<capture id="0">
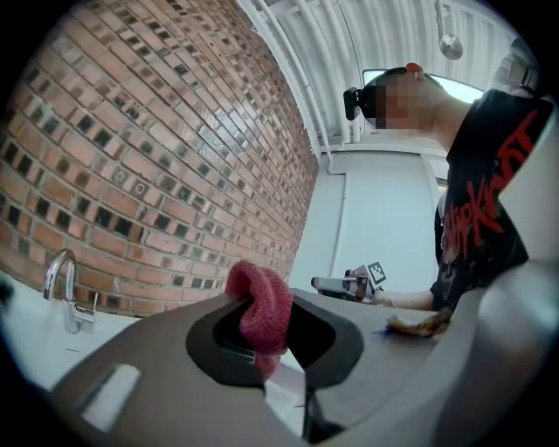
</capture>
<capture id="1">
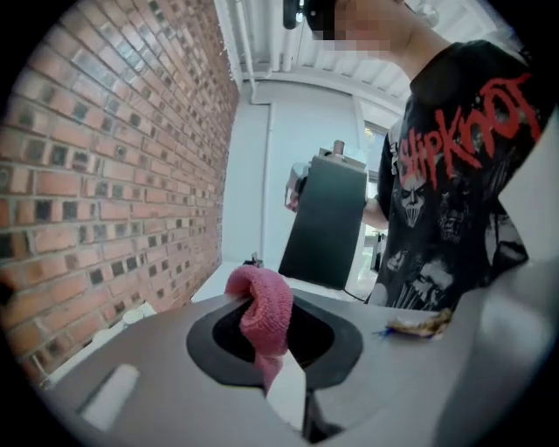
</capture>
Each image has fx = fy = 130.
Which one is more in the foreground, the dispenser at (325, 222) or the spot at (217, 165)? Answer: the dispenser at (325, 222)
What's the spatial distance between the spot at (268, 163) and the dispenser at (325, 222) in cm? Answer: roughly 116.7 centimeters
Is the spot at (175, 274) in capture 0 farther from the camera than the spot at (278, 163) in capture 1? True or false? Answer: false
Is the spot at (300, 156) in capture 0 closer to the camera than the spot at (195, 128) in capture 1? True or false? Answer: false
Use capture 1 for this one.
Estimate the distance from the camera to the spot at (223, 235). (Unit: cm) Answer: roughly 116.7 centimeters
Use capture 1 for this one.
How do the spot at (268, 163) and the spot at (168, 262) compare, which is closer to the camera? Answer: the spot at (168, 262)
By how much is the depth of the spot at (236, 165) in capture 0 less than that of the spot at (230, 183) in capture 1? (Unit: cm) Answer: 57.0 centimeters
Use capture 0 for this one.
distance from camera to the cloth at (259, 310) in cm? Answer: roughly 7.6 centimeters
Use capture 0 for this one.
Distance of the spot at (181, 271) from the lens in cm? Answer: roughly 41.5 centimeters
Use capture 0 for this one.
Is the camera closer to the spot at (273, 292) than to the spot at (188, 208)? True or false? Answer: true
